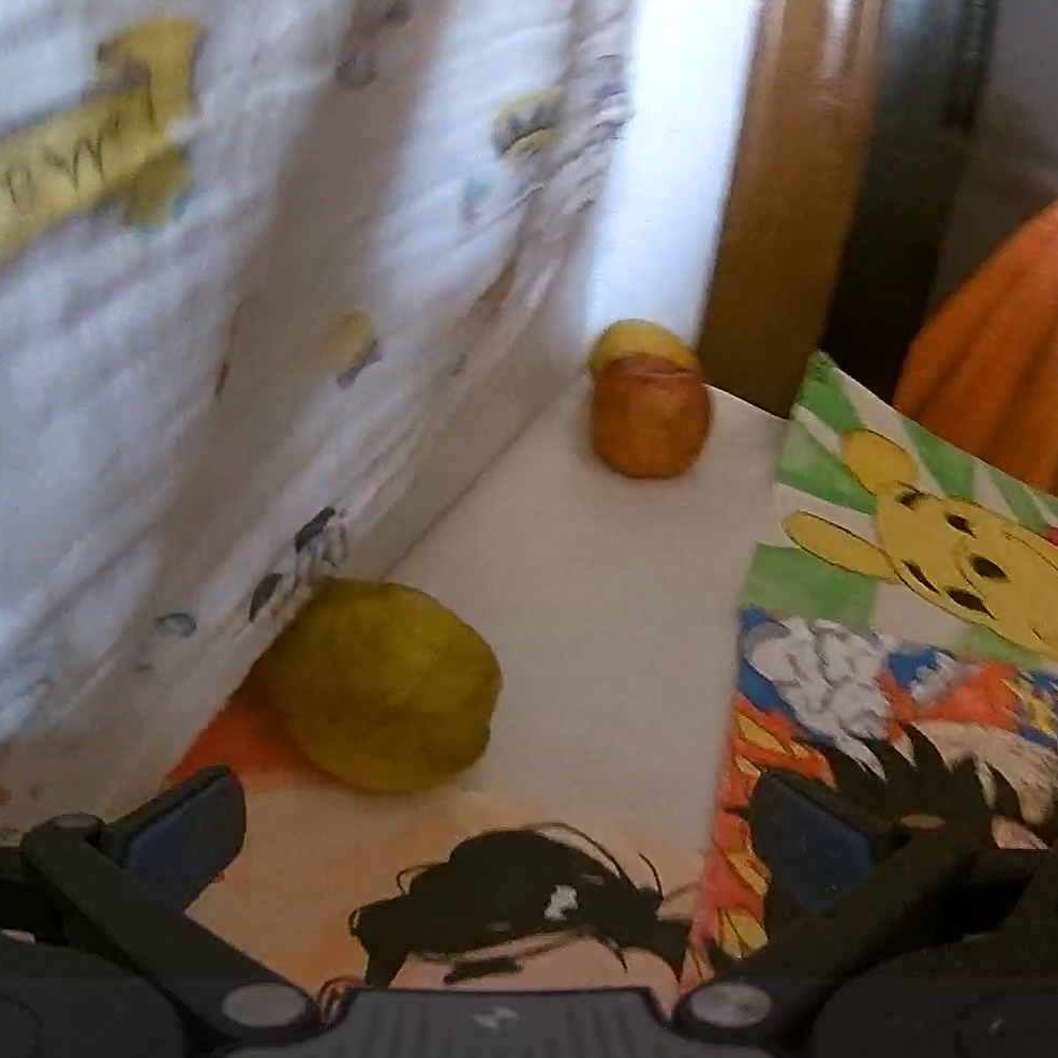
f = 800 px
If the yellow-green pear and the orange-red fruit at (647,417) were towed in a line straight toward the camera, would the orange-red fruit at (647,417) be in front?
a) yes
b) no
b) no
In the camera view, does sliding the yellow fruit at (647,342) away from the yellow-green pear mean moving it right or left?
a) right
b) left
a) right
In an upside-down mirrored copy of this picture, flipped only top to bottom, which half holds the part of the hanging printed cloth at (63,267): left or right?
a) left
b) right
a) left
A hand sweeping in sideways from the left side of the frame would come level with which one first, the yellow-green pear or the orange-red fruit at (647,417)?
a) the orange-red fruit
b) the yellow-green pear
b) the yellow-green pear
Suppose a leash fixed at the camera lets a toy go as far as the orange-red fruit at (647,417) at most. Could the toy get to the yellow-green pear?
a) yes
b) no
a) yes
